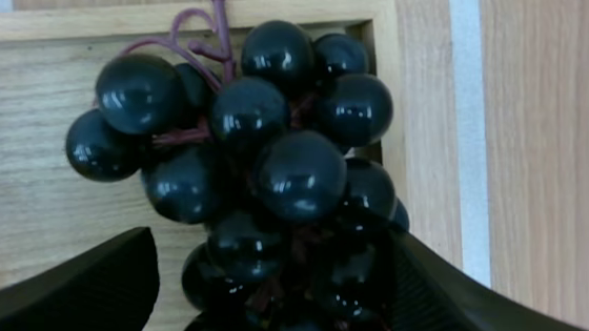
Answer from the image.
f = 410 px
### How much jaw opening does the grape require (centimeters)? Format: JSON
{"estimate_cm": 2.1}

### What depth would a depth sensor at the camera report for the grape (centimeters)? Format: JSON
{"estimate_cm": 9.0}

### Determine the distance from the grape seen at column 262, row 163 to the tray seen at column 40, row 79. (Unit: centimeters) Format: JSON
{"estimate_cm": 9.0}

